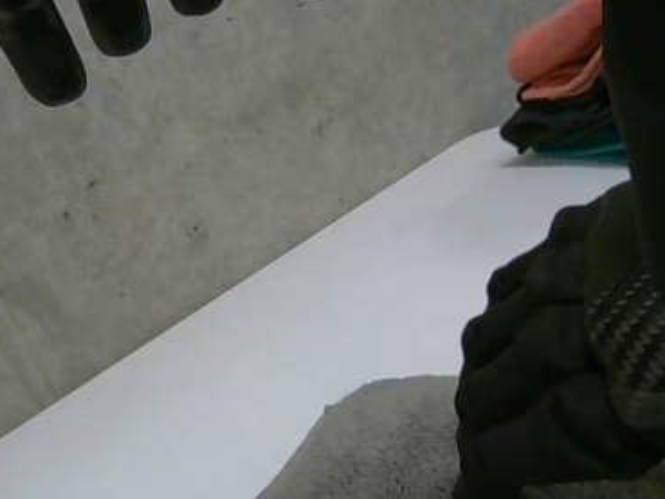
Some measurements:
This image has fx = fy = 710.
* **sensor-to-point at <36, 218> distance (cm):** 66.5
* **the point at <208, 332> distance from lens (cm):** 67.3
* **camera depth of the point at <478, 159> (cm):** 84.2
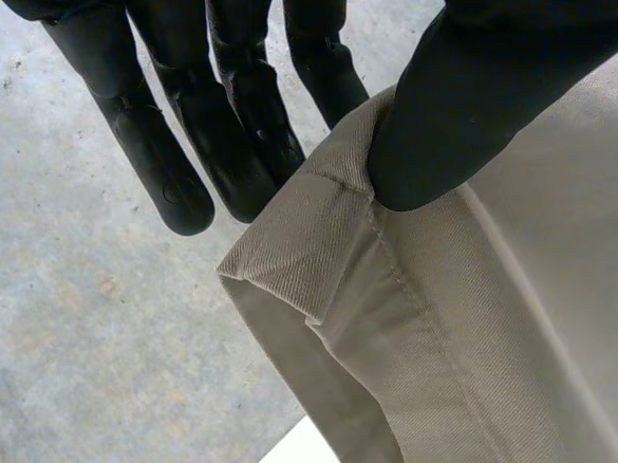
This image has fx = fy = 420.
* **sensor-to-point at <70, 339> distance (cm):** 66.4
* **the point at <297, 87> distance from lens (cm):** 83.1
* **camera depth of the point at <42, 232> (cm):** 66.3
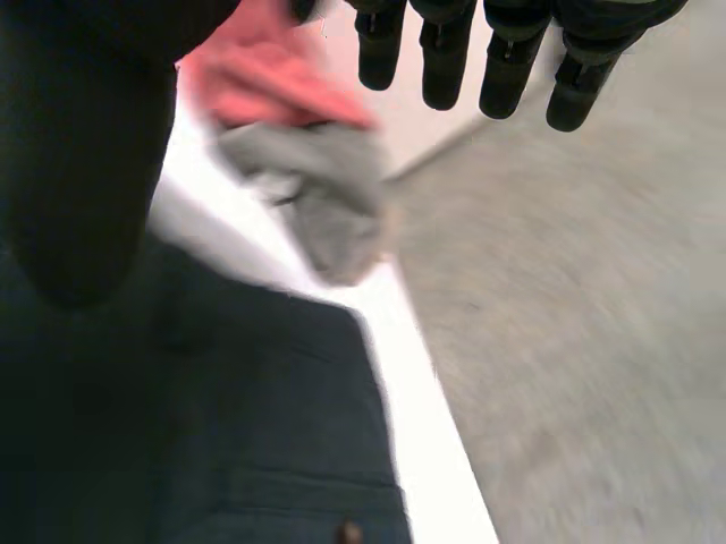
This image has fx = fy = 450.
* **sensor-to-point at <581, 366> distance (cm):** 61.6
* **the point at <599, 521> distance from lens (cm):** 53.0
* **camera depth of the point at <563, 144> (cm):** 78.9
